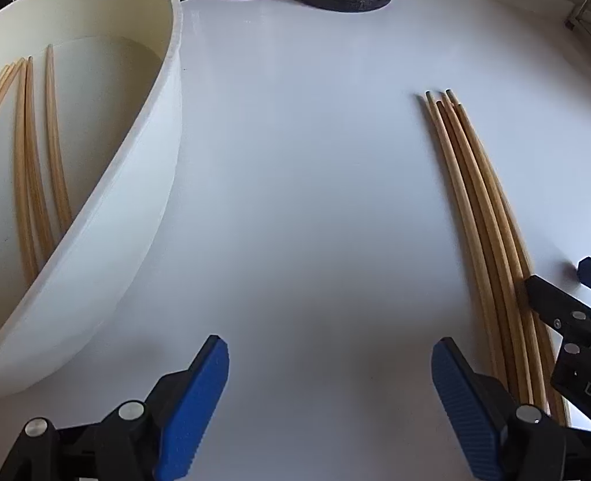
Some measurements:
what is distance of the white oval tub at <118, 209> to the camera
0.106 m
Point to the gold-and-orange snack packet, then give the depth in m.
Not in the image
